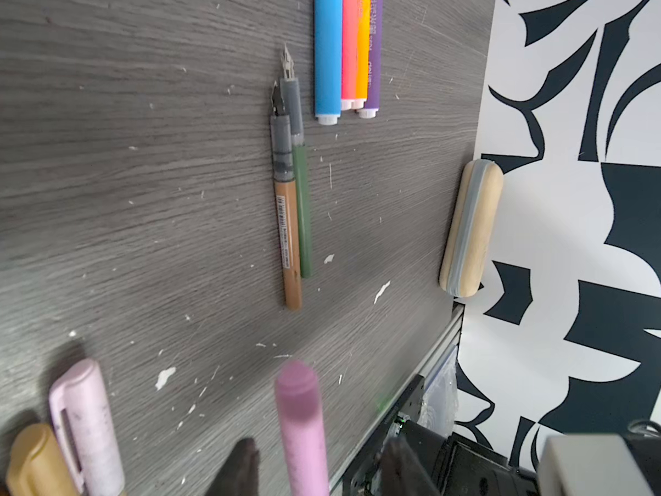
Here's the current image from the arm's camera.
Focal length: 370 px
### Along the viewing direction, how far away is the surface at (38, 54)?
110 mm.

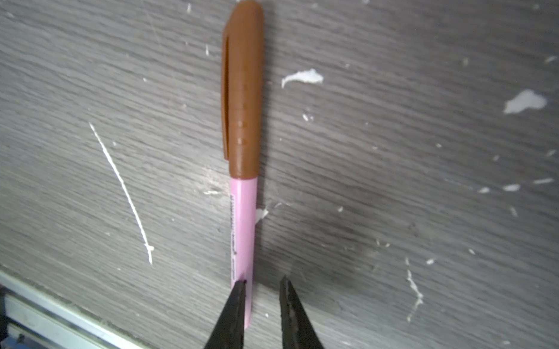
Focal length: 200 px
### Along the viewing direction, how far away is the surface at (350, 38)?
75 mm.

